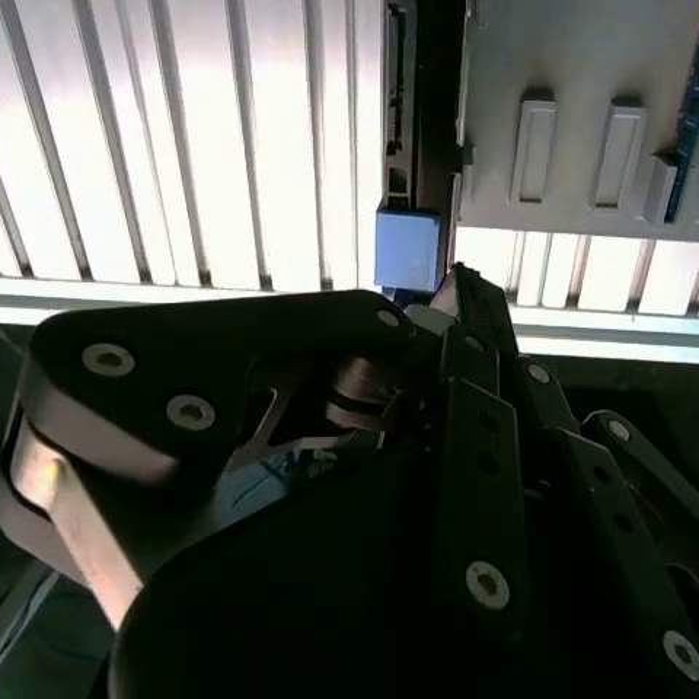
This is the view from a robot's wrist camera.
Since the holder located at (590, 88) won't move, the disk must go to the right in the image to meet it.
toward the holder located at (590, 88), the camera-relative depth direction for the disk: farther
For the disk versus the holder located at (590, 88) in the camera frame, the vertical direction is down.
